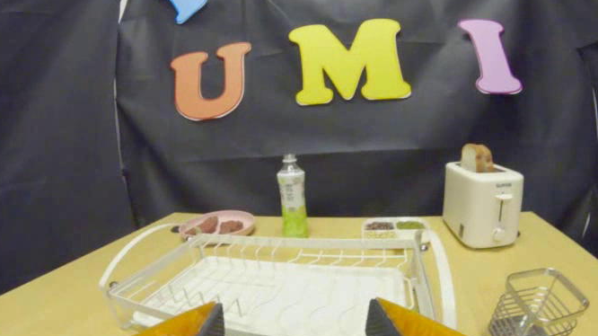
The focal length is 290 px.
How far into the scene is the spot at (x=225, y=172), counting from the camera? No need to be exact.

993 mm.

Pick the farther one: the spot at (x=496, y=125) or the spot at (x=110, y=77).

The spot at (x=110, y=77).

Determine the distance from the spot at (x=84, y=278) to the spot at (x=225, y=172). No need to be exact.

629 mm.

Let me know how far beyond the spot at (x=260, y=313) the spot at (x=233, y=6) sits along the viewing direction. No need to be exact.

558 mm.

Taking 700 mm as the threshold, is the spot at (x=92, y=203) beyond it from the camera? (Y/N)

Y.

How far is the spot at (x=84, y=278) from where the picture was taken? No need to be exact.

463 mm.

